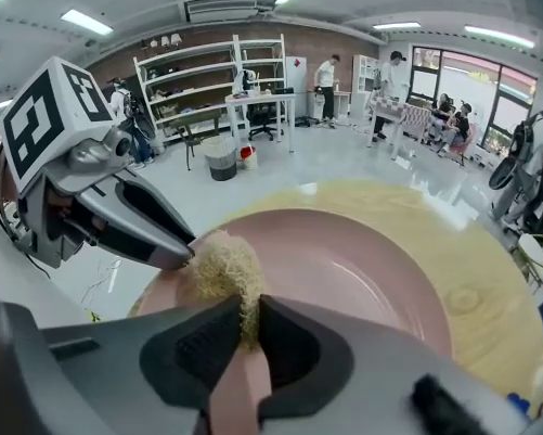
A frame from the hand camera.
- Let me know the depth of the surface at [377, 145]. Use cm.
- 267.3 cm
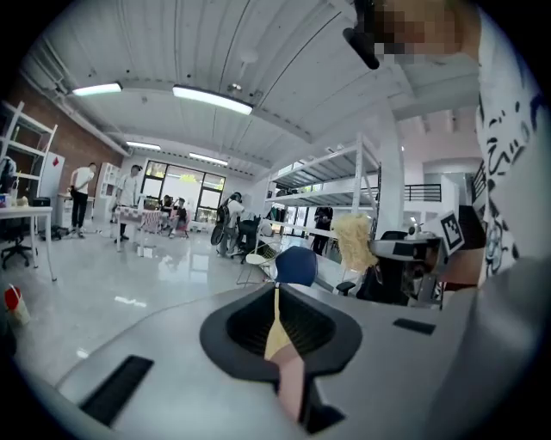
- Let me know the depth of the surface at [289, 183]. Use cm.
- 275.5 cm
